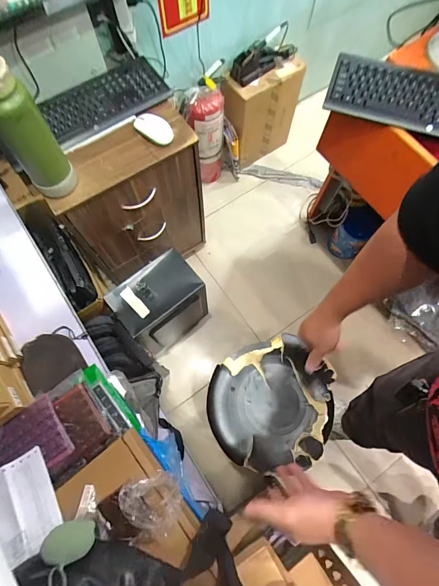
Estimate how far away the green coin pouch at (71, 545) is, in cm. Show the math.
Edge pixels: (39, 555), (95, 527)
Actual size: about 8.5 cm
Size in the image = sqrt((95 - 39)^2 + (555 - 527)^2) = 63 px
Focal length: about 330 px
Distance from the camera = focal length * actual size / size in the image = 330 * 8.5 / 63 = 44.5 cm
